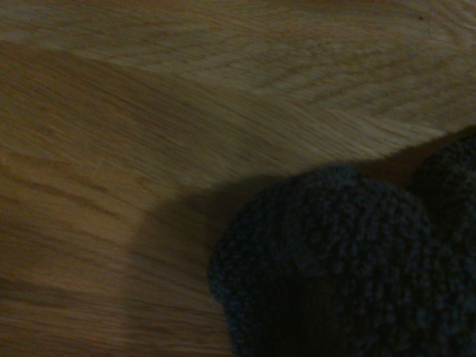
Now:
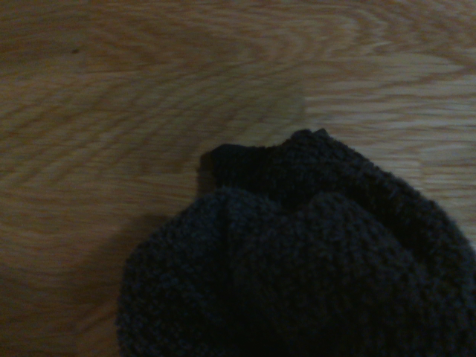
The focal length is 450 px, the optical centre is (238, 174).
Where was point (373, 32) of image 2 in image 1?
out of view
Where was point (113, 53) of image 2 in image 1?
[451, 28]
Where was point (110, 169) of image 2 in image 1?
[449, 123]
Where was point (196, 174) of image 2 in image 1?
out of view
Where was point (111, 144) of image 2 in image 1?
[450, 102]
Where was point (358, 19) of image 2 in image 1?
out of view
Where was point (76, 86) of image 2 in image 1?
[422, 47]
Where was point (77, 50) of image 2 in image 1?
[423, 18]
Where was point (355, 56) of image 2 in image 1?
out of view
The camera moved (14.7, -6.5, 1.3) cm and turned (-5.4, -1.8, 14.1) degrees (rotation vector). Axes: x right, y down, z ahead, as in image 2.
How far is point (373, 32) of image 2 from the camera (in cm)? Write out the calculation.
Same point in image 1: out of view, so can't triangulate
Depth ≈ 21.5 cm
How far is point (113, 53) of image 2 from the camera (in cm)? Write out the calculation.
Same point in image 1: (451, 28)
Lens distortion: small
Corrected for the turn = (451, 28) rotated by (5.4, 1.8, -14.1) degrees = (428, -76)
Shift in x = 428 - 113 = 315 px
Pixels from centre = 428 - 238 = 190 px
Depth = (focal length × move right - pixels from centre × move ahead) / shift = (450 × 14.7 - 190 × 1.3) / 315 = (6615 - 247) / 315 = 6368 / 315 = 20.2 cm
